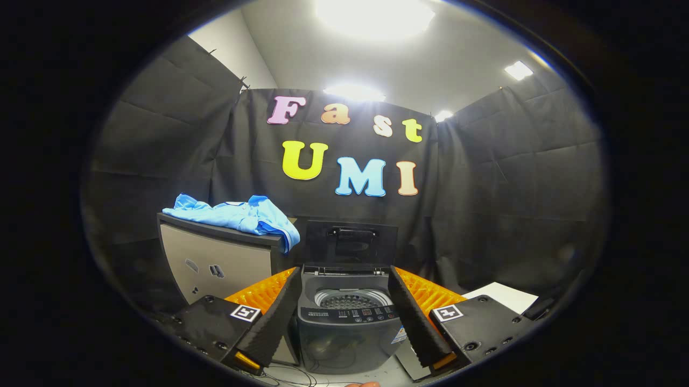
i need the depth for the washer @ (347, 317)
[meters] 0.365 meters
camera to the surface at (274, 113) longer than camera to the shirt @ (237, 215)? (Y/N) Y
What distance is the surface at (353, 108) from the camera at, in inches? 49.5 inches
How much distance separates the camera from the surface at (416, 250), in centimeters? 127.7 centimeters
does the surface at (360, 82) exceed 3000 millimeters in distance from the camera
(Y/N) N
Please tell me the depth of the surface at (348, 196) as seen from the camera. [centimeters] 121.0 centimeters
